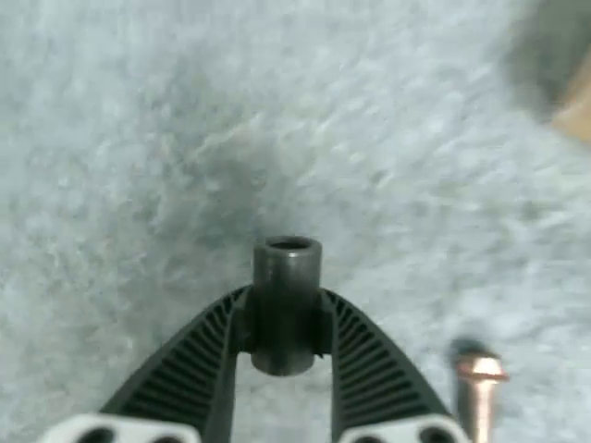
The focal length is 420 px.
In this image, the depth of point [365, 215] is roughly 187 mm.
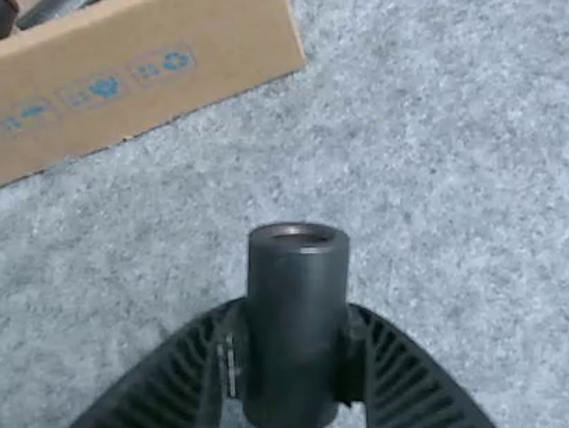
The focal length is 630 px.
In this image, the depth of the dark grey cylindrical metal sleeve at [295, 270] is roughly 107 mm.
